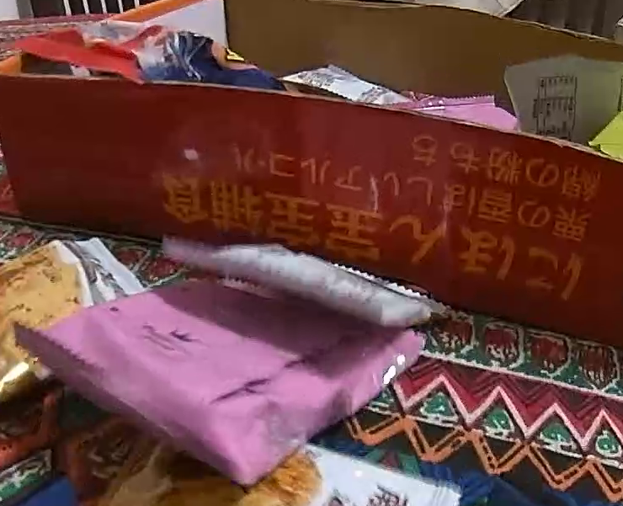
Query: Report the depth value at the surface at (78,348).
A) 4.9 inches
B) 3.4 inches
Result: A
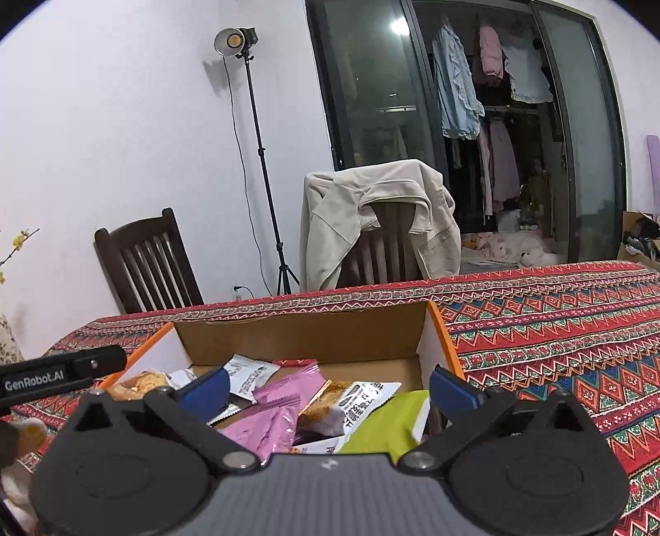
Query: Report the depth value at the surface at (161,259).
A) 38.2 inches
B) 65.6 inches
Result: A
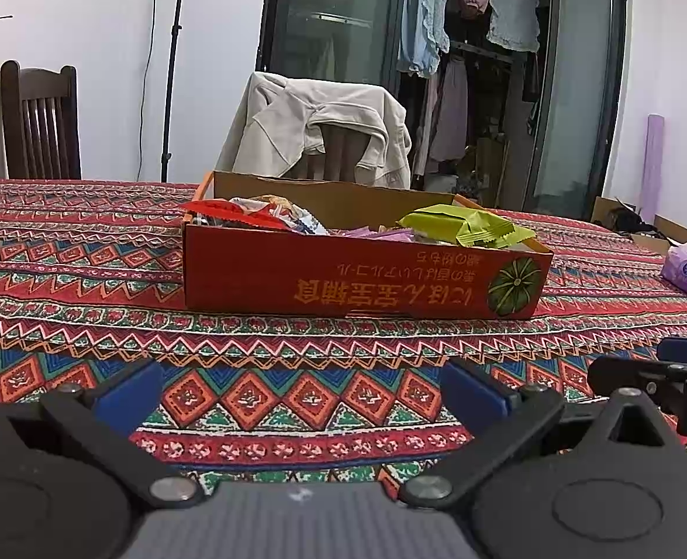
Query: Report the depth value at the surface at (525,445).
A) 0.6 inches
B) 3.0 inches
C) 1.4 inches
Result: B
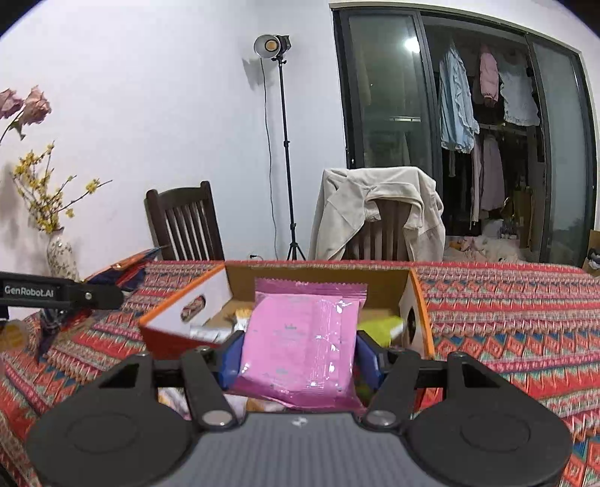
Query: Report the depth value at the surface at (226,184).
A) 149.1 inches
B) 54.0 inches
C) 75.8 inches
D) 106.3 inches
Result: B
